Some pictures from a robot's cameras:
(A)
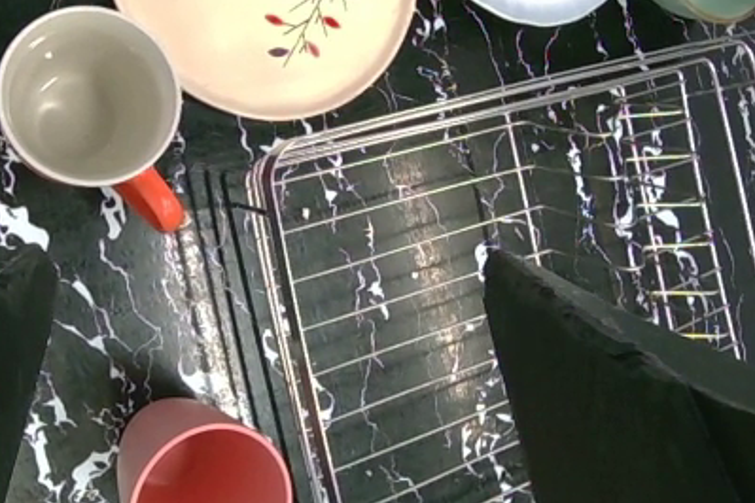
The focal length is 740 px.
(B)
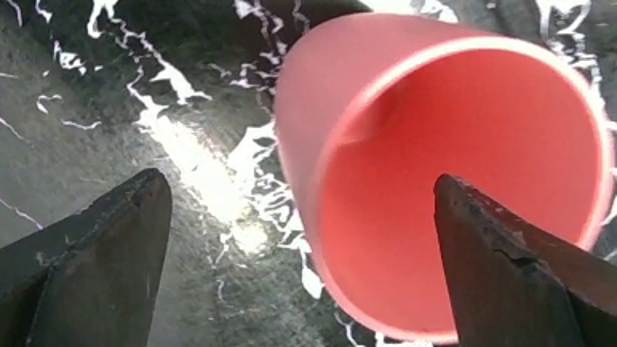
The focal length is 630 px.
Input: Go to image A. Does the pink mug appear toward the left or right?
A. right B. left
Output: B.
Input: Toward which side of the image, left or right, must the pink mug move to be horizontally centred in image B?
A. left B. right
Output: A.
